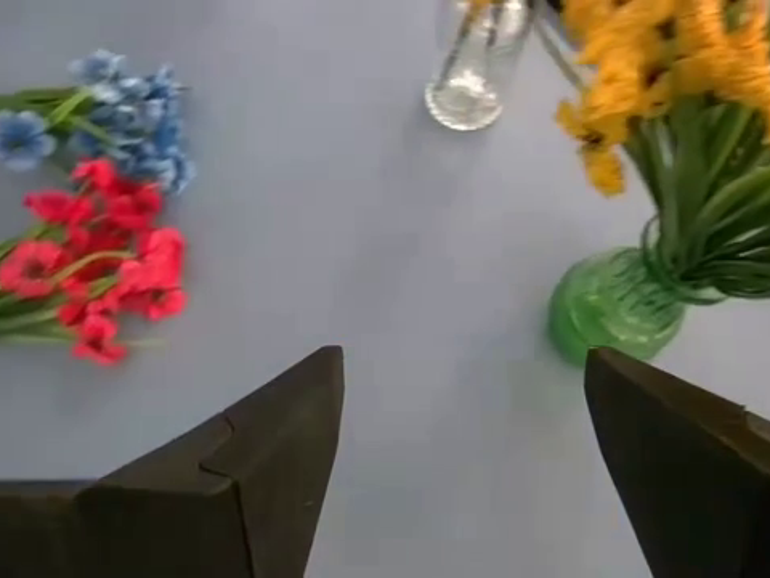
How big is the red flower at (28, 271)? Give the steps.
Actual size ≈ 3.4 cm
Edge pixels: (18, 294), (43, 241)
Size in the image = √((43 − 18)² + (294 − 241)²) = 59 px
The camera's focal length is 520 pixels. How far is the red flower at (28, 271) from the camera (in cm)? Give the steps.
Distance = focal length × actual size ÷ size in the image = 520 × 3.4 ÷ 59 = 30.0 cm
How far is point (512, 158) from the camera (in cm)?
41.4
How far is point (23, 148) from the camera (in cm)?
35.1
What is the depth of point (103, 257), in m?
0.32
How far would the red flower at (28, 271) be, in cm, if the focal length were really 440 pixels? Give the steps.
Distance = focal length × actual size ÷ size in the image = 440 × 3.4 ÷ 59 = 25.4 cm
